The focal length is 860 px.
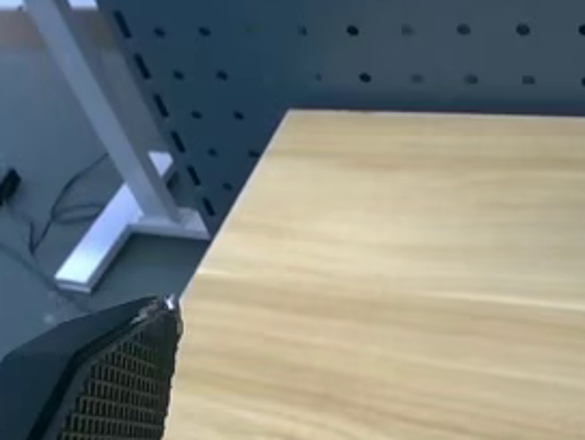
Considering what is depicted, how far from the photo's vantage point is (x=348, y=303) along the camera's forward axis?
0.361m

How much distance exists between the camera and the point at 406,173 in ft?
1.328

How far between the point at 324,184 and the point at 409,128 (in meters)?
0.053

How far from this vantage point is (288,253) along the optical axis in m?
0.392

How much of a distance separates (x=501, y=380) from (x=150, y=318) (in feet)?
0.778

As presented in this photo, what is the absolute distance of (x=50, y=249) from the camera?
1.534 metres

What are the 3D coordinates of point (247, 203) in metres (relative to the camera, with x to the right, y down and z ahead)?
(-0.021, -0.008, 0.426)

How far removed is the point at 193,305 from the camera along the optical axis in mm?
389

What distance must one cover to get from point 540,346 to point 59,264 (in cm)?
127.9

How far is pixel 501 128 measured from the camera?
0.407 meters

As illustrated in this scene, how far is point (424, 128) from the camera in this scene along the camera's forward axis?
0.426 meters

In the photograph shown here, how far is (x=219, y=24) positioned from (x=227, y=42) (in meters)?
0.011

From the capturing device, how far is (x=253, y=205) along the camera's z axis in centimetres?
42.3

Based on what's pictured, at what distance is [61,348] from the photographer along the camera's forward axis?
8.4 cm

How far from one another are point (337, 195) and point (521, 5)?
12.1 centimetres

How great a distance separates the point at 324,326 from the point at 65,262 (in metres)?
1.207

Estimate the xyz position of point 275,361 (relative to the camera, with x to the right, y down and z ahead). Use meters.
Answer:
(-0.006, 0.058, 0.350)

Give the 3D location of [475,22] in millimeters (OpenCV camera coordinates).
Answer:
(85, -91, 390)
